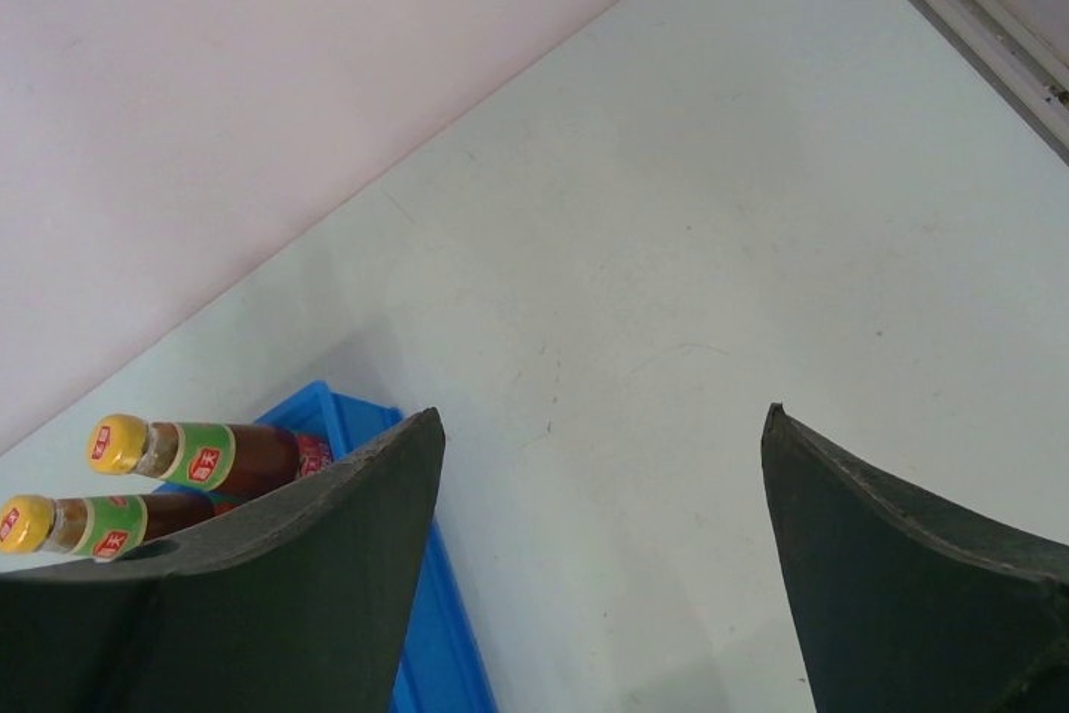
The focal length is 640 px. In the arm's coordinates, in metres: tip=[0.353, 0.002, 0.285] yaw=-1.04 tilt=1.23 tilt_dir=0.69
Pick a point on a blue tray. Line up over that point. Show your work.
Blue tray: pixel (441, 679)
Going straight down, the gripper lands at: (781, 510)
Gap right in the picture ≈ -0.210 m
Gap up in the picture ≈ -0.101 m
Picture right, in the arm's axes = (cos(yaw), sin(yaw)) = (cos(-1.04), sin(-1.04)) = (0.506, -0.862)
Picture up, in the arm's axes = (-sin(yaw), cos(yaw)) = (0.862, 0.506)
Move = gap right × picture right + gap up × picture up = -0.210 × (0.506, -0.862) + (-0.101) × (0.862, 0.506) = (-0.193, 0.130) m
New position = tip + move = (0.353, 0.002) + (-0.193, 0.130) = (0.160, 0.132) m
Length of the move = √((-0.193)² + 0.130²) = 0.233 m
Already lined up (within 0.02 m)? 0.233 ≥ 0.02, so no
